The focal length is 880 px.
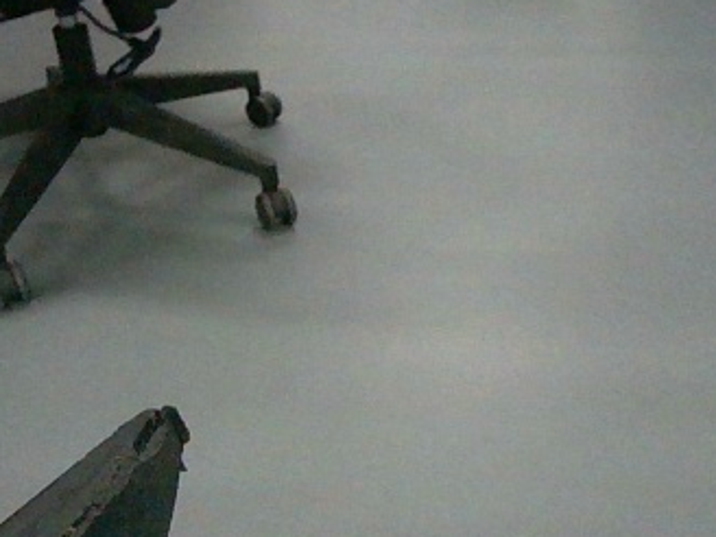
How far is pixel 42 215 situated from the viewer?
4.434 ft

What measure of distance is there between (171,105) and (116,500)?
1654 mm

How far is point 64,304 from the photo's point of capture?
45.40 inches

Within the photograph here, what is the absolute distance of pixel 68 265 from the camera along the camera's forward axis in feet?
4.03

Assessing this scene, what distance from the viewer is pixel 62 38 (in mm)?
1299

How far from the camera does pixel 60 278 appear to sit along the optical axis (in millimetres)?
1203

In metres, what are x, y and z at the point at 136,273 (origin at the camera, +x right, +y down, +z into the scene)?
(-0.293, 0.006, 1.203)

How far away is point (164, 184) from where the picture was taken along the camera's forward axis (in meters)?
1.42

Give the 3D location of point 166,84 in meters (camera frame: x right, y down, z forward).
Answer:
(-0.318, -0.311, 1.494)

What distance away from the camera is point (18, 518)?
86 mm

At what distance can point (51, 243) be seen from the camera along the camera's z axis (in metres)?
1.28

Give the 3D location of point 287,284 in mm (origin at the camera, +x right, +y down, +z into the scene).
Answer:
(-91, 21, 1163)

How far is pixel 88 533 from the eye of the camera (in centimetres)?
8.5
